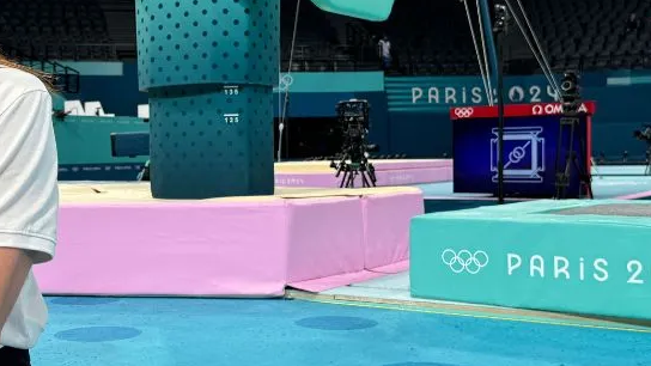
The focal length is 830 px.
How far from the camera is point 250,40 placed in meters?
3.38

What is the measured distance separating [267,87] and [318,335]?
1.37 meters

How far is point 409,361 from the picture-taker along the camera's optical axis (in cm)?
223

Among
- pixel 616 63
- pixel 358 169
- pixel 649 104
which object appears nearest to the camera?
pixel 358 169

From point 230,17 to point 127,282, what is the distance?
115 centimetres

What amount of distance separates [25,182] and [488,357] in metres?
1.51

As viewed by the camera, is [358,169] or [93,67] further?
[93,67]

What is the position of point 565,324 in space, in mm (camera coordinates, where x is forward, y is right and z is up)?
(2672, 724, -433)

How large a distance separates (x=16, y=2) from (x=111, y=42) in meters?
2.49

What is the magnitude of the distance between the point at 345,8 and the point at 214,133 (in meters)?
0.73

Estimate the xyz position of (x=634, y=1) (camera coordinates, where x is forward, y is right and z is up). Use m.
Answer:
(19.20, 6.73, 4.02)

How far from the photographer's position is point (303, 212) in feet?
10.4

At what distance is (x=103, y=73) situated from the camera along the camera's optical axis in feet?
51.9

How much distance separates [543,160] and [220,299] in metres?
2.80

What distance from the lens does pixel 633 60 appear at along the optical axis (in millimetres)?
17134

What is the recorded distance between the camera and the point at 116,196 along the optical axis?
362 cm

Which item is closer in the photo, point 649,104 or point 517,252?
point 517,252

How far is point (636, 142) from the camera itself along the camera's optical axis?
45.9ft

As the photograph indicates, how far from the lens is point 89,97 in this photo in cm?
1566

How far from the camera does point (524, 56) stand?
1886 centimetres

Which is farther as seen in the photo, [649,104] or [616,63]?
[616,63]

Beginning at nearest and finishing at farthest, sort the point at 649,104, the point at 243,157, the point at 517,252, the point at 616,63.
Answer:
the point at 517,252 → the point at 243,157 → the point at 649,104 → the point at 616,63

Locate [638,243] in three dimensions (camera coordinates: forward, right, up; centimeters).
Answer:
(251, 88, -17)
